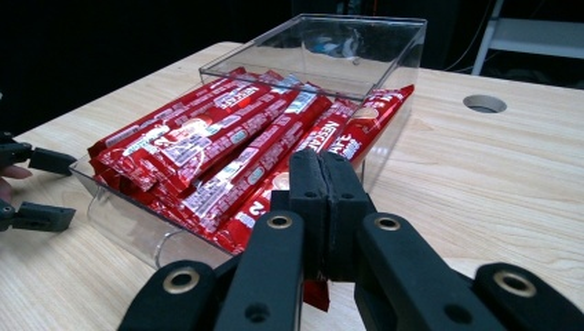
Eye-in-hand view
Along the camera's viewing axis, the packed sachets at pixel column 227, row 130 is 184 mm out.
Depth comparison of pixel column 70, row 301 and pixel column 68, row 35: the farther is pixel column 68, row 35.
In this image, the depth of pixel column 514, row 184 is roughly 276 mm.
